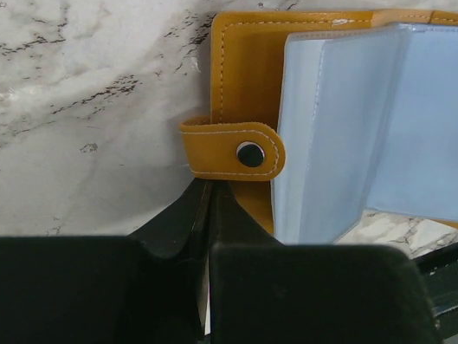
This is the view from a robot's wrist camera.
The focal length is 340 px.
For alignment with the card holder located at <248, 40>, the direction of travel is right.
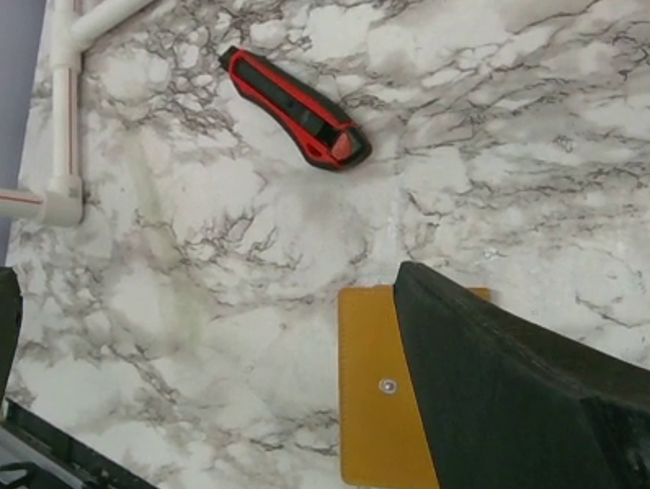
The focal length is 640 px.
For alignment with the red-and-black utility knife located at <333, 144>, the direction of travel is right.
